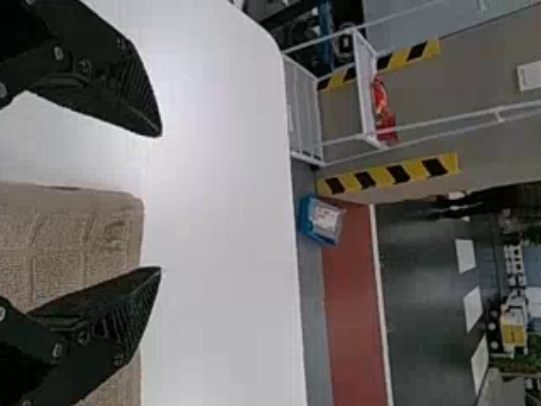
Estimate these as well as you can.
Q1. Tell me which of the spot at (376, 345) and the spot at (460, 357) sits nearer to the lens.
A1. Pretty sure it's the spot at (376, 345).

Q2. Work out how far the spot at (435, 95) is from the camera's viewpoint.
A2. That's 5.9 feet.

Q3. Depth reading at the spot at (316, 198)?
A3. I'd estimate 7.0 feet.

